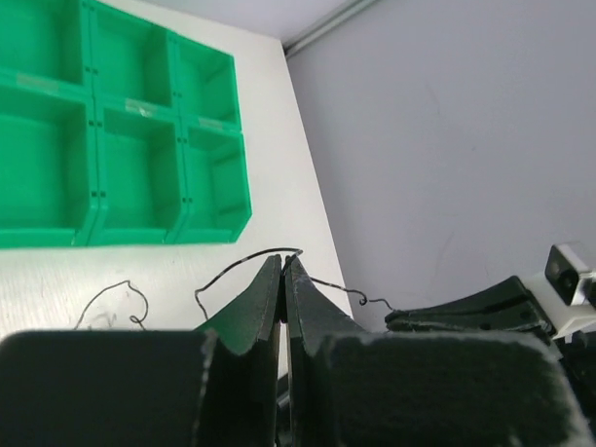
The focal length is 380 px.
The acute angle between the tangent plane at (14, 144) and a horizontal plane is 2°.
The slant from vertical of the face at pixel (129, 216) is 88°.
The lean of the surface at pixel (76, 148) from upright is 3°.
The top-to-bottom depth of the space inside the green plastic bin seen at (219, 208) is 3.0 inches.
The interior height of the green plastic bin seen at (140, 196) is 2.9 inches.
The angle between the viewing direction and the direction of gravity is 50°.
